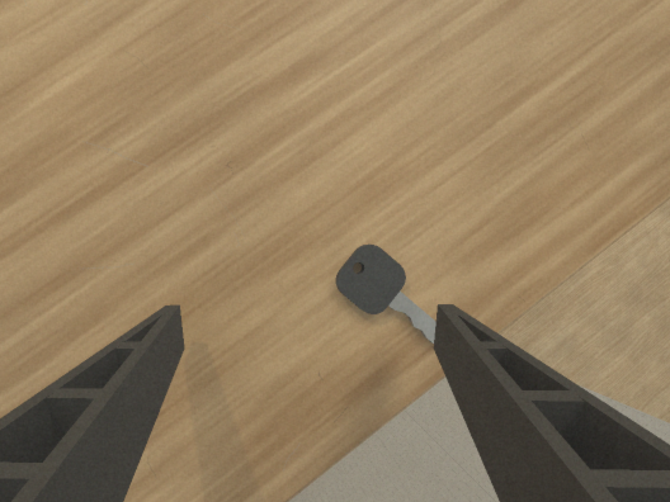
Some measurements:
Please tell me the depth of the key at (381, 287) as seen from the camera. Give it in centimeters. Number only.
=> 15.2
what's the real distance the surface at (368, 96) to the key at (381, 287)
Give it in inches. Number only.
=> 2.6
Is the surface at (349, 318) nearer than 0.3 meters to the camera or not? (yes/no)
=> Yes.
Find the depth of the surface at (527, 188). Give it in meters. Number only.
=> 0.167
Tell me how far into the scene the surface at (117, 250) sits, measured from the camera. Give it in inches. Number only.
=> 5.3
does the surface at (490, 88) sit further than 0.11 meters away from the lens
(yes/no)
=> Yes.
